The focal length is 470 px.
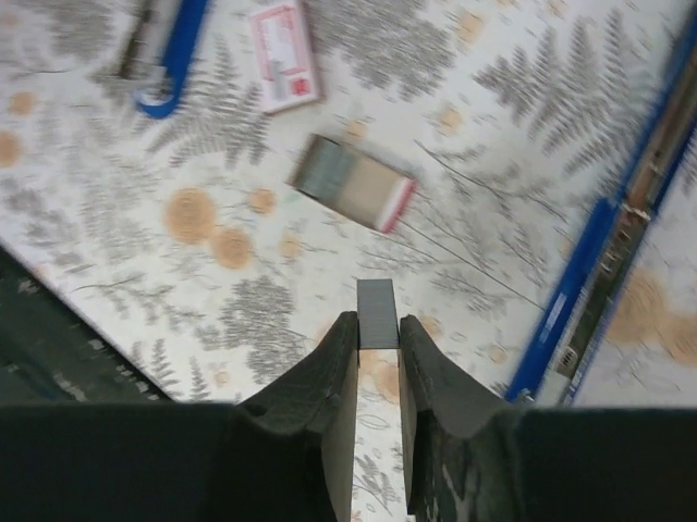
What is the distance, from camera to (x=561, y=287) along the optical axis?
0.883 ft

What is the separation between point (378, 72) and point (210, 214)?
0.493 feet

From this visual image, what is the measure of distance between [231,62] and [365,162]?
0.403 ft

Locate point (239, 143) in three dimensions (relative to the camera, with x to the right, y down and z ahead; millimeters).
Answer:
(-75, -82, 332)

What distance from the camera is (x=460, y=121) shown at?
289mm

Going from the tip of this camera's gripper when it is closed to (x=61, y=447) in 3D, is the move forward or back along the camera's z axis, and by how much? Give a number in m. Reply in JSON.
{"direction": "back", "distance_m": 0.115}

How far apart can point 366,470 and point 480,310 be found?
129 millimetres

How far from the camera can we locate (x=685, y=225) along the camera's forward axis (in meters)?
0.253

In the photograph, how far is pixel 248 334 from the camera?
33.0cm

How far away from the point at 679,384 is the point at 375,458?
18.8 centimetres

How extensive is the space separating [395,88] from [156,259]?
0.682 ft

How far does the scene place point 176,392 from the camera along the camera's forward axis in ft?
1.135

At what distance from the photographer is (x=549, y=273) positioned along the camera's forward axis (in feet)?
0.898

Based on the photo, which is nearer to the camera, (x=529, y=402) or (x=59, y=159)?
(x=529, y=402)

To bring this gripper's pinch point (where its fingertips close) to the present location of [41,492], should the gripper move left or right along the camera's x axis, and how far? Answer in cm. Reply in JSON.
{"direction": "left", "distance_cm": 3.0}

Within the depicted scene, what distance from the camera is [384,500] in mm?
302

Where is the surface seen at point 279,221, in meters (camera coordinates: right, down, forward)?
(-0.046, -0.027, 0.324)

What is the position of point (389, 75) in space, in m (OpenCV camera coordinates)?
(0.027, -0.119, 0.302)

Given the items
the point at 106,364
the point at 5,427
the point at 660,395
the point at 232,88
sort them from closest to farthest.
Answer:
the point at 5,427
the point at 660,395
the point at 232,88
the point at 106,364

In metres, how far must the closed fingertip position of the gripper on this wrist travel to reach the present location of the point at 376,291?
0.013

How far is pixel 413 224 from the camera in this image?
298mm

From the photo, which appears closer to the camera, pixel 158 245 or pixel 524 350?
pixel 524 350

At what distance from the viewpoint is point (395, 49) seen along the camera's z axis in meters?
0.301

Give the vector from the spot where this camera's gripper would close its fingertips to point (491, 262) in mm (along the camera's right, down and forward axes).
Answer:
(78, -19, 135)

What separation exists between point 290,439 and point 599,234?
0.257 meters

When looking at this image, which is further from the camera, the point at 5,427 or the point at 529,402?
the point at 529,402

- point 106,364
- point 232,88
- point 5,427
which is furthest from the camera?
point 106,364
